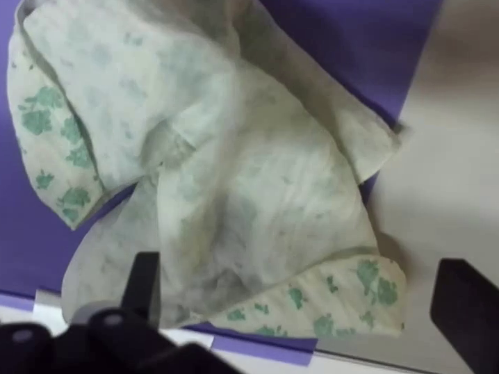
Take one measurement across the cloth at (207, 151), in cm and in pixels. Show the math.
Physical size ≈ 19.2 cm
Endpoints: (23, 161), (397, 142)
Size in the image = √((397 - 23)² + (161 - 142)²) = 374 px
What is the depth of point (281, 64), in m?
0.250
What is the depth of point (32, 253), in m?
0.334
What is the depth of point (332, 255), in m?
0.285
